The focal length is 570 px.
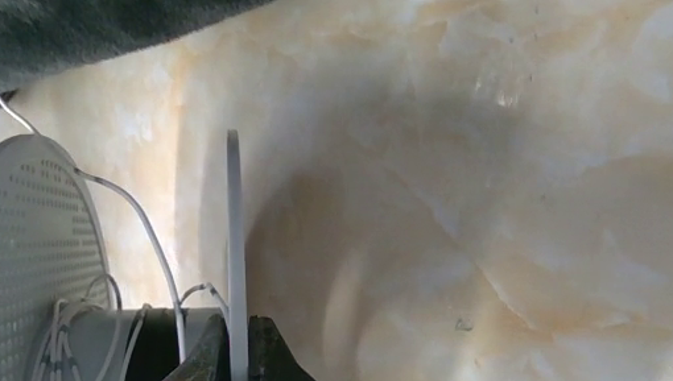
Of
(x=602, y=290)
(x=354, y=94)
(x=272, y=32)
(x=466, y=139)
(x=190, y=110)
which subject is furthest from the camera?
(x=190, y=110)

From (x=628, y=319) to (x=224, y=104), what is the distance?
18.3cm

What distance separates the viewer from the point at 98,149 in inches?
14.76

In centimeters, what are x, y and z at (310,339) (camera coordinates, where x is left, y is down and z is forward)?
(1.2, 6.6, 24.8)

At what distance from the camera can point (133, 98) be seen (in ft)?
1.070

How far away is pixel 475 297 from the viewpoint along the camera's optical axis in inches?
7.36

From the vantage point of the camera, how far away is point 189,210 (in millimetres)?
303

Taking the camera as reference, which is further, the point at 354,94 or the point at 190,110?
the point at 190,110

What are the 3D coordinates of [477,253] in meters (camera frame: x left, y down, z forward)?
(-0.043, 0.020, 0.184)

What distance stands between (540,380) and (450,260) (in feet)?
0.147

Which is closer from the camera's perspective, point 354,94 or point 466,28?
point 466,28

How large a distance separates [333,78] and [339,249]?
0.065 m

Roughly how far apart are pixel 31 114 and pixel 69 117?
0.086 m

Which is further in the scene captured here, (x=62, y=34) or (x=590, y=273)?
(x=62, y=34)

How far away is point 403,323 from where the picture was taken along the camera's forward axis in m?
0.209

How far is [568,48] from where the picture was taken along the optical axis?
158mm

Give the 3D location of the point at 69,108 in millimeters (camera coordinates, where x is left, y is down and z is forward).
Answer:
(194, -60, 400)

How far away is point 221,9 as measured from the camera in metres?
0.174

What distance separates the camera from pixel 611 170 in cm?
15.5

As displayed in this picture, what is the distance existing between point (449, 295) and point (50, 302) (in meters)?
0.129

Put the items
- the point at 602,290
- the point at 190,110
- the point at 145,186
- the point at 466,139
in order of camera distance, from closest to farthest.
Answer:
the point at 602,290, the point at 466,139, the point at 190,110, the point at 145,186

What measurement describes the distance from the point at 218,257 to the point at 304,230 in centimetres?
7.1

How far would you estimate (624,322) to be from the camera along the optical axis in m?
0.157
